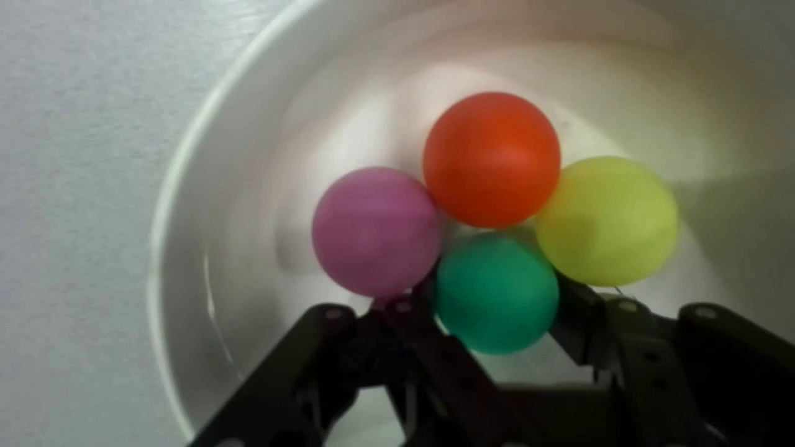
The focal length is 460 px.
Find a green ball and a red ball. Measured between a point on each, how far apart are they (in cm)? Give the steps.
Green ball: at (497, 303), depth ≈ 13.6 cm
Red ball: at (492, 159), depth ≈ 12.3 cm
Gap in the image plane ≈ 4.1 cm
Depth gap = 13.6 - 12.3 = 1.3 cm
Distance = √(gap in the image plane² + depth gap²) = √(4.1² + 1.3²) = 4.3 cm
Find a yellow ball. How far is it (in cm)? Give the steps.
Position in the image: (606, 220)
Edges: (576, 281), (644, 166)
Apparent span = √((644 - 576)² + (281 - 166)²) = 134 px
Actual span ≈ 3.8 cm
Depth = focal length · actual span / apparent span = 460 · 3.8 / 134 = 13.0 cm
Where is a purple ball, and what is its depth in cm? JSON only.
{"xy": [377, 231], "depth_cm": 13.4}
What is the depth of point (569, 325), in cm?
14.4
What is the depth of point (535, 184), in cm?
12.6
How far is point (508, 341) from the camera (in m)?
0.141
